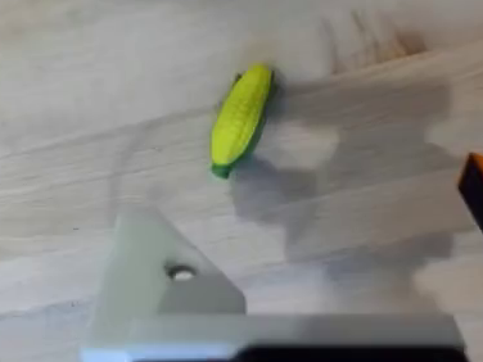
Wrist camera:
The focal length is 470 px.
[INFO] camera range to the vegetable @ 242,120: 35 centimeters.
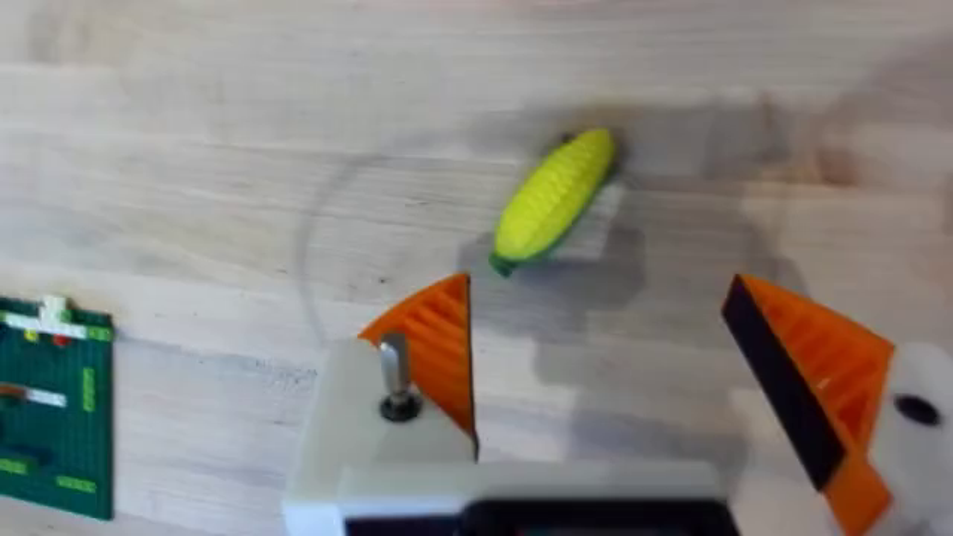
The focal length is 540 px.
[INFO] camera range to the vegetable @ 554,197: 28 centimeters.
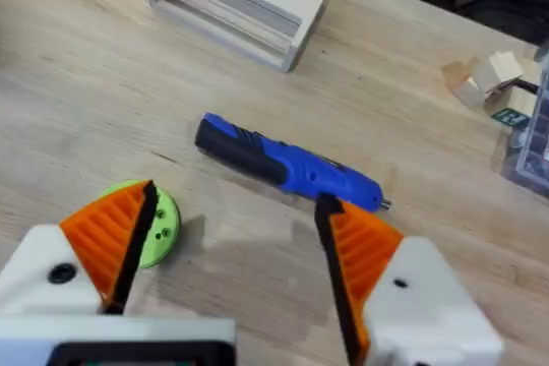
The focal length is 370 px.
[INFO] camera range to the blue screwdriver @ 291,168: 36 centimeters.
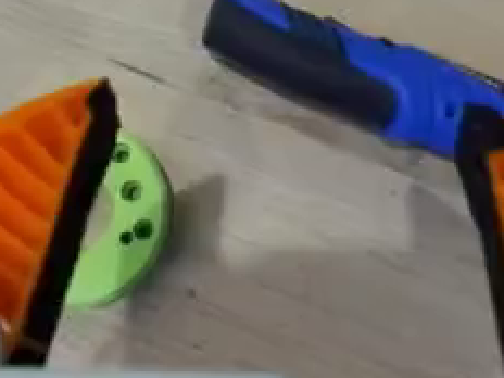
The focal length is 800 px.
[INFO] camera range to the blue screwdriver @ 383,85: 37 centimeters.
